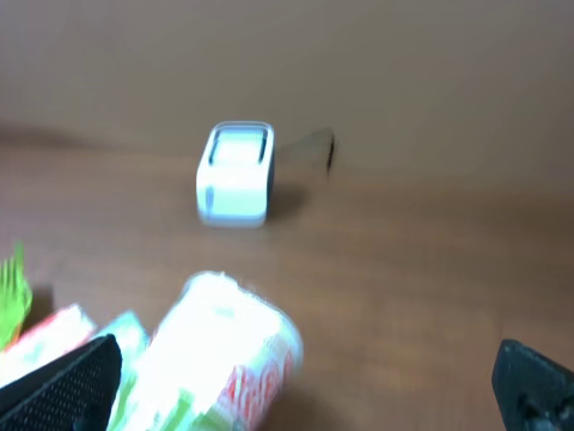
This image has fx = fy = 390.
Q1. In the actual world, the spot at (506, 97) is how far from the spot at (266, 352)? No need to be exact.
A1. Roughly 0.48 m in a straight line.

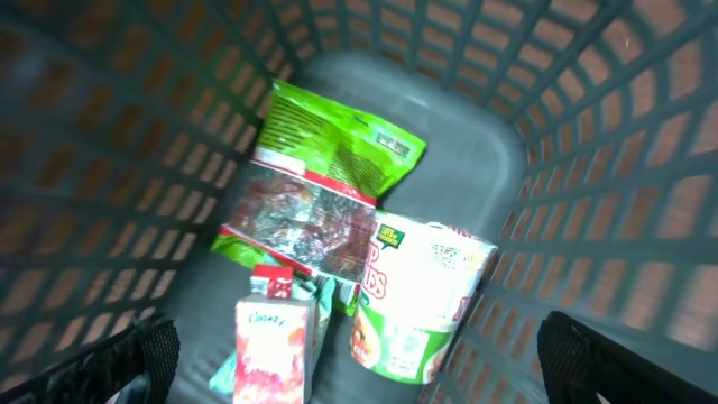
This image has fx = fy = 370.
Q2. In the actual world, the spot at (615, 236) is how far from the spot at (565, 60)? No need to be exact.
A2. Roughly 0.11 m in a straight line.

